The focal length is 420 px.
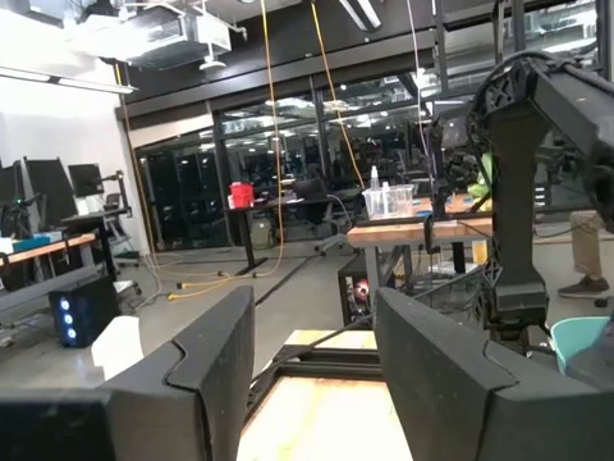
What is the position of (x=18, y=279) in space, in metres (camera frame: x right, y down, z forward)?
(-2.242, 0.383, 3.058)

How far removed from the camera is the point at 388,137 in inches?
179.09

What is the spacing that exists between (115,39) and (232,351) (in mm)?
4564

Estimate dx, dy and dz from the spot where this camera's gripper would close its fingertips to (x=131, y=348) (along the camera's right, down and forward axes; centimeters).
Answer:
(-14.2, 7.3, 20.8)

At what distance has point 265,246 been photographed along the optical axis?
5069 mm

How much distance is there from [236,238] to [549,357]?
4.907 meters

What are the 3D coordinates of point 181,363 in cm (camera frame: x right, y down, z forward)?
(-2.0, 2.1, 6.4)

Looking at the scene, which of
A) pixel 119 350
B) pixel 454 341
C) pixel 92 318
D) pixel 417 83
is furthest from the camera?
pixel 417 83

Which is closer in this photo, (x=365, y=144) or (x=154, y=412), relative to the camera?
(x=154, y=412)

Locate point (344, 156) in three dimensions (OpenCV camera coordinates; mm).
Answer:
(415, -826, 4712)

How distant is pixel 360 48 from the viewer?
14.672 ft

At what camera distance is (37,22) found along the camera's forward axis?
129.61 inches

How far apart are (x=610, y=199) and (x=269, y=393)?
21.39 inches

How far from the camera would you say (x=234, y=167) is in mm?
5113

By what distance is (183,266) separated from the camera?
205.18 inches

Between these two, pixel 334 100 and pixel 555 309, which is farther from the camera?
pixel 334 100

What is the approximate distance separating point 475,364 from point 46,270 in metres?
3.929

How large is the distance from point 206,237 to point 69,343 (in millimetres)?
2475

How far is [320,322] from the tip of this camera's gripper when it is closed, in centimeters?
302.1

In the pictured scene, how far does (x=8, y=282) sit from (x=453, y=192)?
125.03 inches

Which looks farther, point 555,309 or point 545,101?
point 555,309

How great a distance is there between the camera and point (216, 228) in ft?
17.550

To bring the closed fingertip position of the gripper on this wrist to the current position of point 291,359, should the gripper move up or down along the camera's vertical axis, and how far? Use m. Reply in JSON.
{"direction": "down", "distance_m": 0.210}

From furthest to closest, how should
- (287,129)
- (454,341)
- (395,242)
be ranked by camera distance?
(287,129) → (395,242) → (454,341)

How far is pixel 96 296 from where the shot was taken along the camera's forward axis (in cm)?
327.6

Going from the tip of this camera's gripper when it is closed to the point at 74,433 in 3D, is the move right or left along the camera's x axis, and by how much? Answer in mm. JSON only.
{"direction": "left", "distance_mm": 23}

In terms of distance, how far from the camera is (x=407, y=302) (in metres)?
0.097
